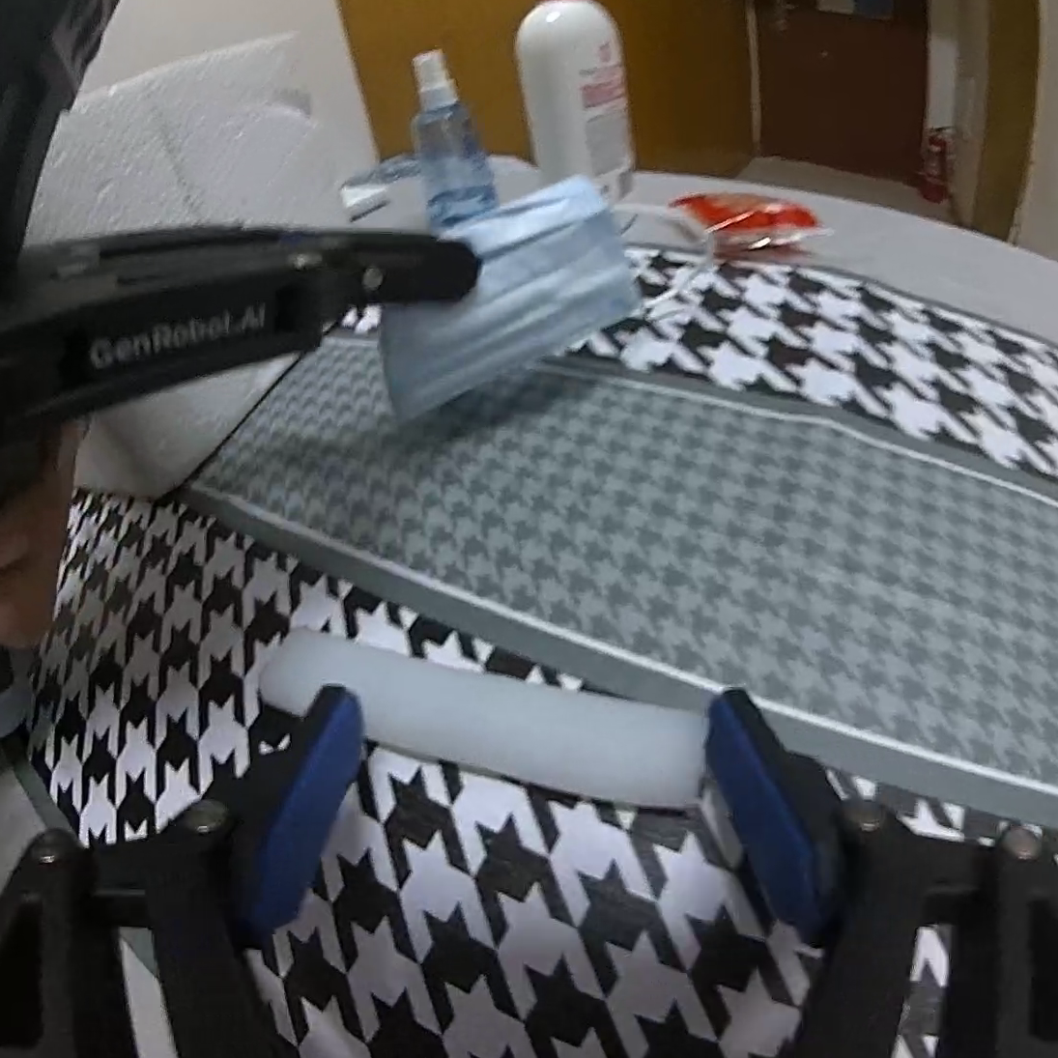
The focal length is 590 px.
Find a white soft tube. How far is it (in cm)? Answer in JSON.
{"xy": [544, 735], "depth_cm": 11.9}
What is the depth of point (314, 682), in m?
0.14
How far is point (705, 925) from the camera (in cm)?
9.6
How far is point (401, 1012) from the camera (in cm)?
9.1
